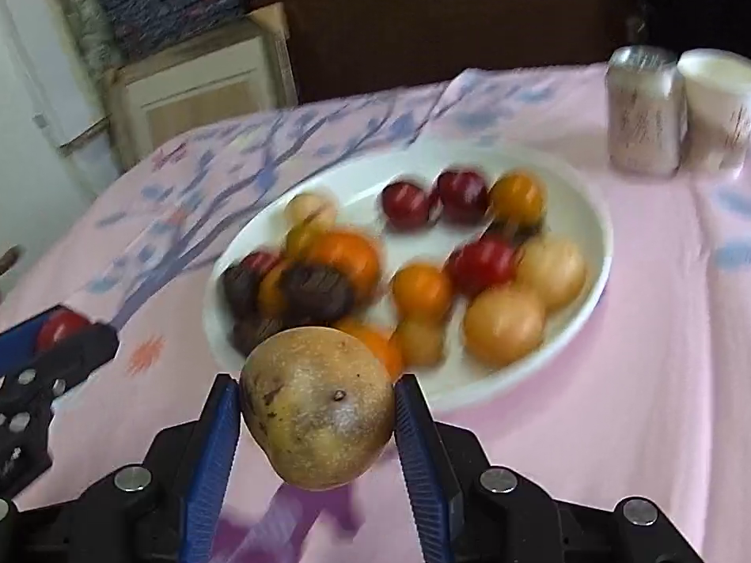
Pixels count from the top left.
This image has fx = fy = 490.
> Sorting items by how far they are from the camera, farthest first, does the paper cup come after the yellow-brown speckled fruit located at (316, 398)?
no
> Wedging a spacer between the yellow-brown speckled fruit located at (316, 398) and the paper cup, should it be placed just right or left of the yellow-brown speckled fruit located at (316, 398) in the image?
right
> When the wrist drifts right in the image from above the yellow-brown speckled fruit located at (316, 398), is it going away from or toward the paper cup?
toward
> If a cord tied at the lens exactly reached the paper cup, would it be too short for the yellow-brown speckled fruit located at (316, 398)?
no
